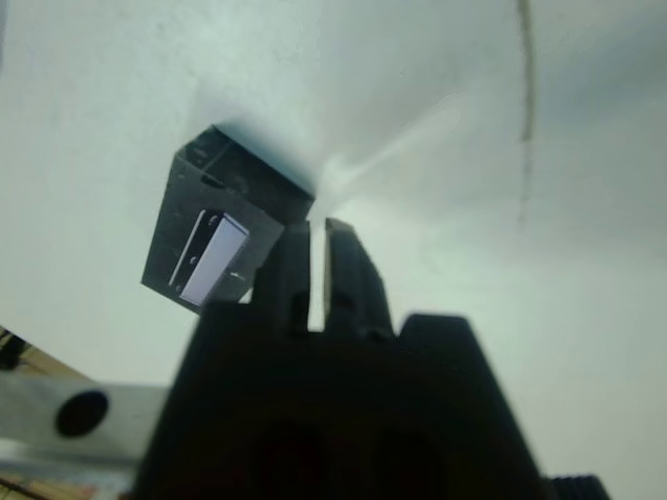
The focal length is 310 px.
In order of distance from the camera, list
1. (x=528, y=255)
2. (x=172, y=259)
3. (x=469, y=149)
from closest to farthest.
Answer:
(x=469, y=149)
(x=528, y=255)
(x=172, y=259)

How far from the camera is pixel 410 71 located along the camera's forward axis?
92 millimetres

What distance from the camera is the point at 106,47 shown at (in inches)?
4.44

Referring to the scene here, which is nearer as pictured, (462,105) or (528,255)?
(462,105)

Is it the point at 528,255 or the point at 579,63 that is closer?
the point at 579,63

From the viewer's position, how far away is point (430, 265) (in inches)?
5.62

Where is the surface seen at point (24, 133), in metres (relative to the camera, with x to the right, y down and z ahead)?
(-0.154, -0.062, 0.159)

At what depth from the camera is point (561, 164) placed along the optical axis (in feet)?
0.320

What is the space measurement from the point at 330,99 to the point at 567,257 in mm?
110

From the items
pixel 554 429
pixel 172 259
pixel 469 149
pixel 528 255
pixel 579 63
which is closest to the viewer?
pixel 579 63

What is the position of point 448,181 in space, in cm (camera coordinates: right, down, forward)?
(4.9, -2.5, 11.3)

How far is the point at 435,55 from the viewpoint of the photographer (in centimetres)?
8.7

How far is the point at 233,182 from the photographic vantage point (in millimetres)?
116

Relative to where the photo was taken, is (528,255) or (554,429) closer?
(528,255)

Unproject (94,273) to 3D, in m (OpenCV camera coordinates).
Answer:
(-0.181, 0.018, 0.252)

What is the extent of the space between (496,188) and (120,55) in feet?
0.481

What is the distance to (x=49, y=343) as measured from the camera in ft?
1.488

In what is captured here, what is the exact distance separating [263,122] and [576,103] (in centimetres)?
9.9

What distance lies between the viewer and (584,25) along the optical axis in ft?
0.241

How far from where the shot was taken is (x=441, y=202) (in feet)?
0.390

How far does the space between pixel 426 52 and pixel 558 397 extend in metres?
0.215

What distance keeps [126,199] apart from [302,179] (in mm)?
110
